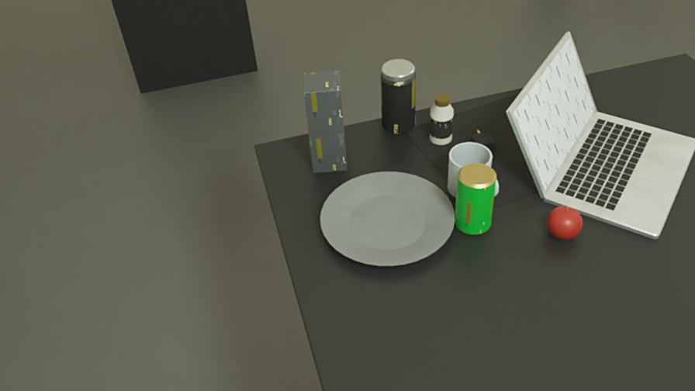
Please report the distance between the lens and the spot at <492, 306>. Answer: Roughly 3.6 feet.
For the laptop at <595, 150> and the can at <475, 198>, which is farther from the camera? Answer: The laptop.
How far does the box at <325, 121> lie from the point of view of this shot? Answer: Roughly 4.3 feet.
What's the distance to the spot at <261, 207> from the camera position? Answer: Roughly 8.4 feet.
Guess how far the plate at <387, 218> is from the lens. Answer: Roughly 4.2 feet.
